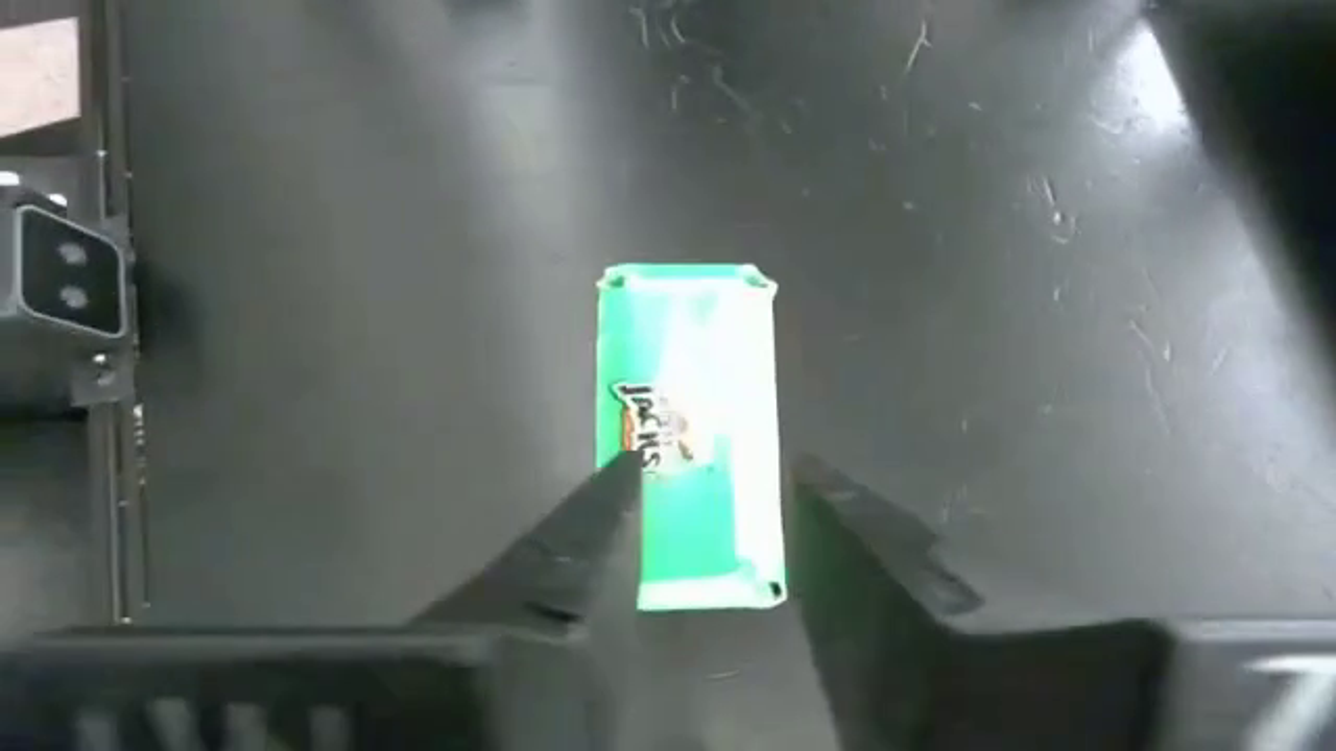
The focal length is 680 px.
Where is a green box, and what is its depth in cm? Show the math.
Position in the image: (683, 403)
Edge pixels: (682, 265), (694, 607)
Apparent span = sqrt((694 - 682)^2 + (607 - 265)^2) = 342 px
True span: about 7.4 cm
Depth = focal length * true span / apparent span = 680 * 7.4 / 342 = 14.7 cm
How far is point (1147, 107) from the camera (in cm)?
30.7
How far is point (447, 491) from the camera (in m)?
0.26
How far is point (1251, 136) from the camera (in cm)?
30.4
